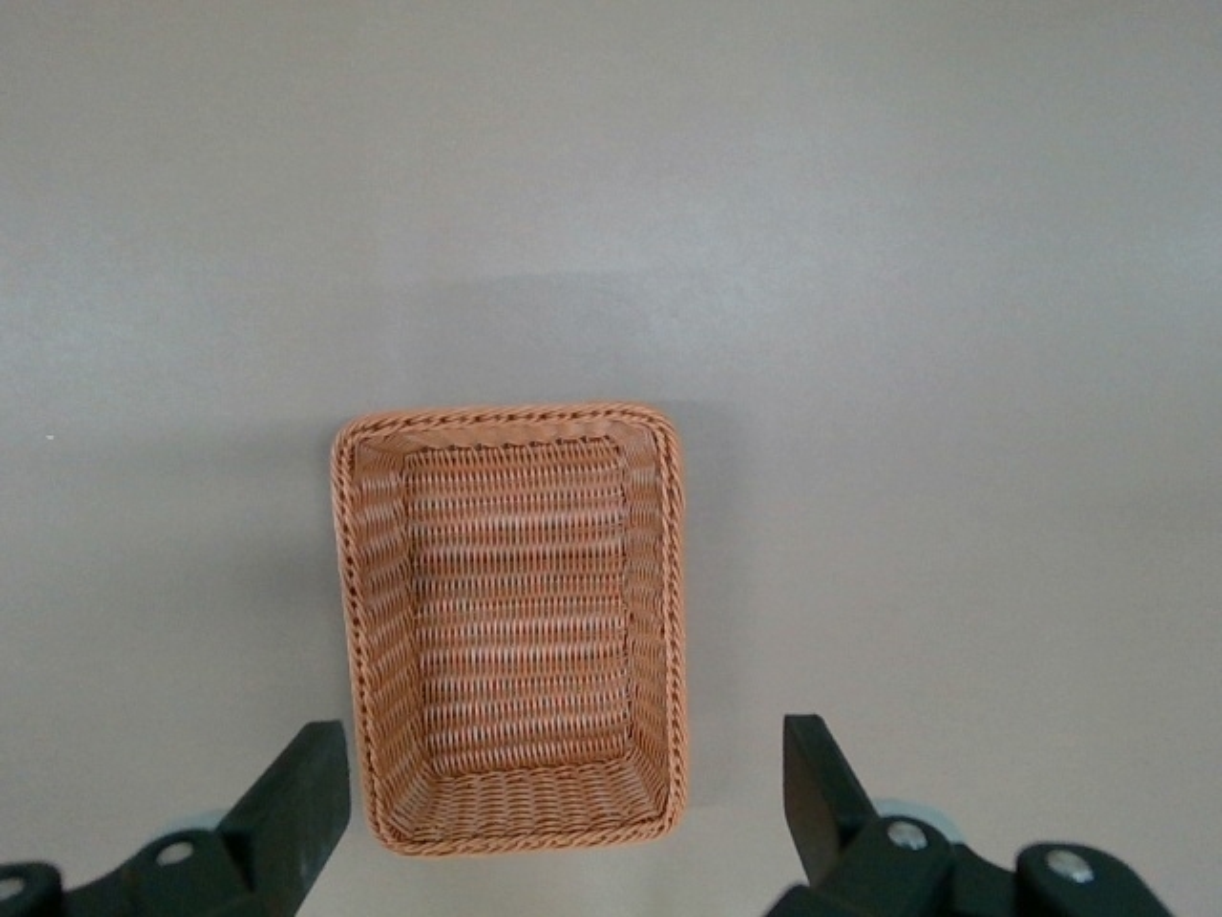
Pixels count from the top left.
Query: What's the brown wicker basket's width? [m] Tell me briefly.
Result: To fit around the brown wicker basket, the fingers should spread 0.243 meters.
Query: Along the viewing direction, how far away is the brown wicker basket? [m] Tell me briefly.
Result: The camera is separated from the brown wicker basket by 0.582 meters.
